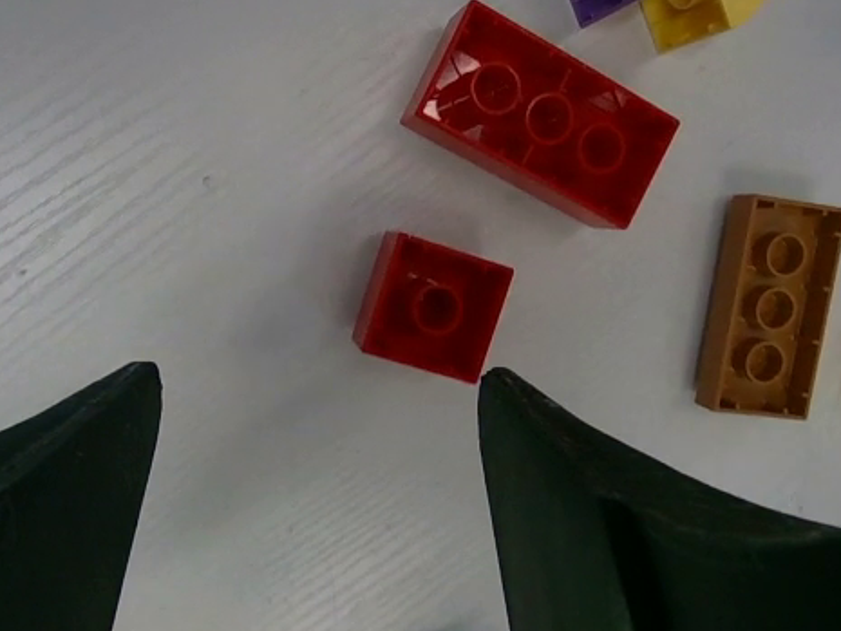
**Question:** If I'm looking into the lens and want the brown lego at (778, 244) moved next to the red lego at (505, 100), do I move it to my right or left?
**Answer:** Right

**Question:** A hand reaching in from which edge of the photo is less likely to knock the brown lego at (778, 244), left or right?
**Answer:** Left

